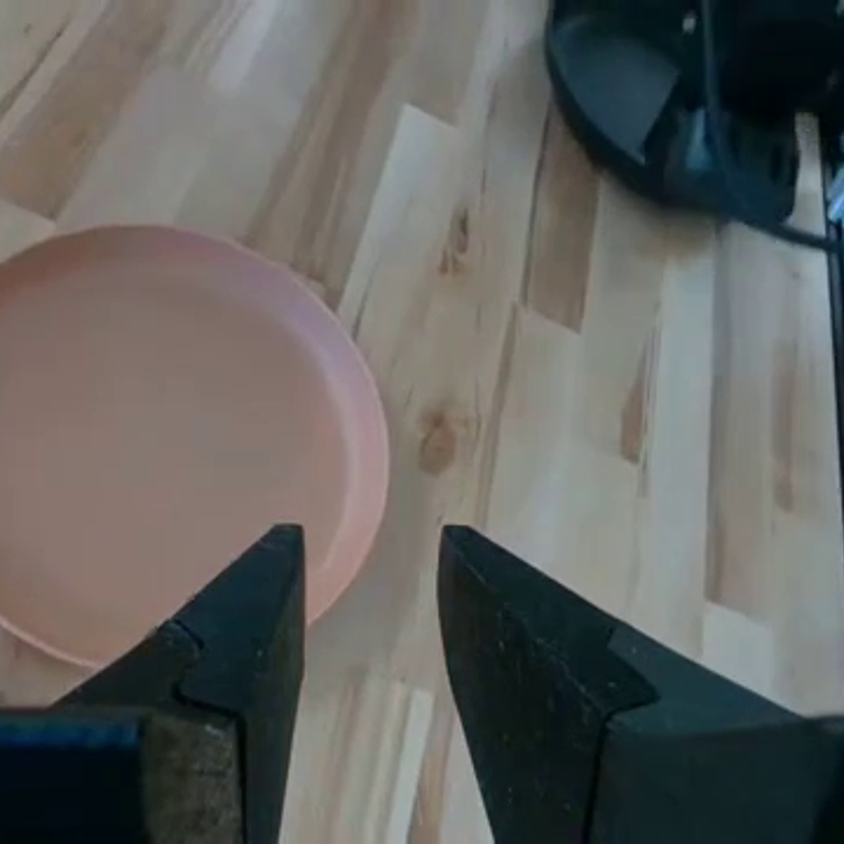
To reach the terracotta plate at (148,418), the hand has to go left.
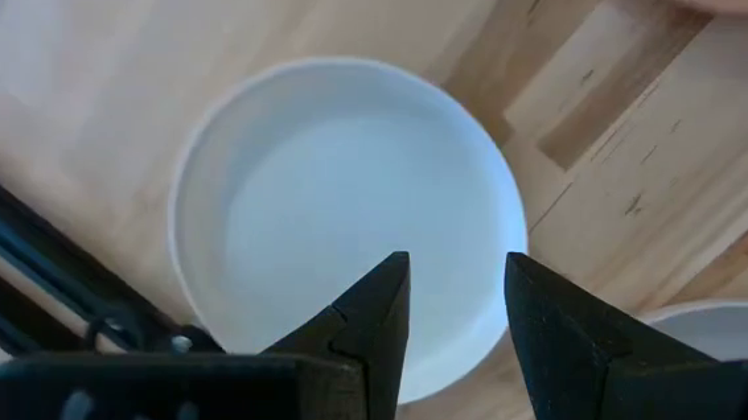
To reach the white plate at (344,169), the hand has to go left.
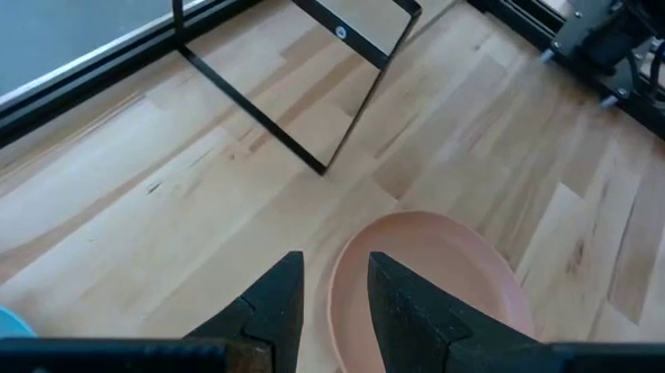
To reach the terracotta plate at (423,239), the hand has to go right.
